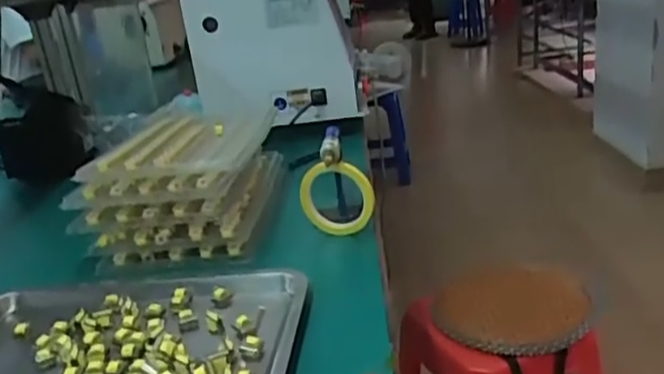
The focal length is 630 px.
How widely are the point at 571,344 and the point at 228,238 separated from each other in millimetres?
597

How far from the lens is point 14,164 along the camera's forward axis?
119.0cm

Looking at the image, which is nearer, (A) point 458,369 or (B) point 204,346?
(B) point 204,346

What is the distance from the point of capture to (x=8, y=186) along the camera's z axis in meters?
1.230

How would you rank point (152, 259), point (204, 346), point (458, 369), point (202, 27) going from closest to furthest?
1. point (204, 346)
2. point (152, 259)
3. point (458, 369)
4. point (202, 27)

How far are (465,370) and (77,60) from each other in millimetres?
1003

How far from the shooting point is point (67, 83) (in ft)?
4.403

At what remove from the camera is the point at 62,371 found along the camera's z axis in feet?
1.946

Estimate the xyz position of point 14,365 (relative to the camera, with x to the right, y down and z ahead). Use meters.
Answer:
(-0.318, 0.179, 0.632)

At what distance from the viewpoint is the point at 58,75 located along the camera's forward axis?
1331 millimetres

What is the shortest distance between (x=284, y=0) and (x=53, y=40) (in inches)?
20.59

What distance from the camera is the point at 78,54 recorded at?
134.6cm

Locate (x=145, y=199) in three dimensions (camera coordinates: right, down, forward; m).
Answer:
(-0.230, 0.016, 0.779)

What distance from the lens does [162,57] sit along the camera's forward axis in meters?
2.404

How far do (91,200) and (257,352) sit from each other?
12.40 inches

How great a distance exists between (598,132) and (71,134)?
6.829 feet

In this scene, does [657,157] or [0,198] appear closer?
[0,198]

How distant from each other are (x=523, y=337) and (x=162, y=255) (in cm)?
59.5

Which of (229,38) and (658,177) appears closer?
(229,38)

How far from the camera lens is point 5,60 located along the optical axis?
2.434m

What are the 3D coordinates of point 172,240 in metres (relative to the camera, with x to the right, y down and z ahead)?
(-0.198, 0.067, 0.786)

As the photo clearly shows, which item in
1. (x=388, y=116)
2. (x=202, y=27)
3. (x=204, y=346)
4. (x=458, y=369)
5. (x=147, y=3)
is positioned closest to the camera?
(x=204, y=346)

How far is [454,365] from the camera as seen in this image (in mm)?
1043
